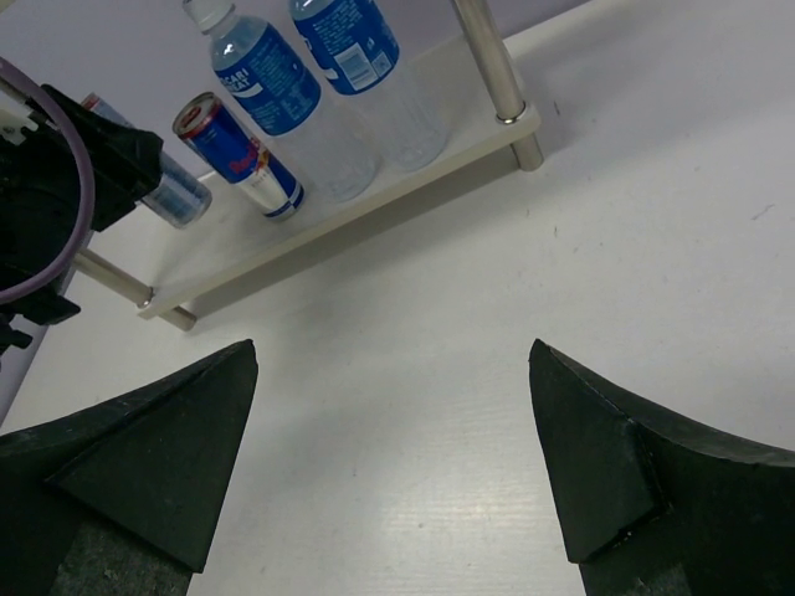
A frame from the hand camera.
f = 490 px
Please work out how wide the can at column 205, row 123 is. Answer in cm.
5.0 cm.

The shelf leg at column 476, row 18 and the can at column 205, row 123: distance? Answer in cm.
24.6 cm.

